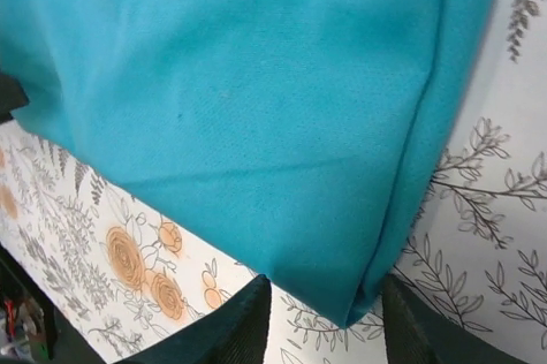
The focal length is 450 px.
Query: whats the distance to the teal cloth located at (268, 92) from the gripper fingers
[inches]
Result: 2.7 inches
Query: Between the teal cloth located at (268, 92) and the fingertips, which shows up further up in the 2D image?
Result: the teal cloth located at (268, 92)
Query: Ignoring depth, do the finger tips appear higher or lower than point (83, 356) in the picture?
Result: higher
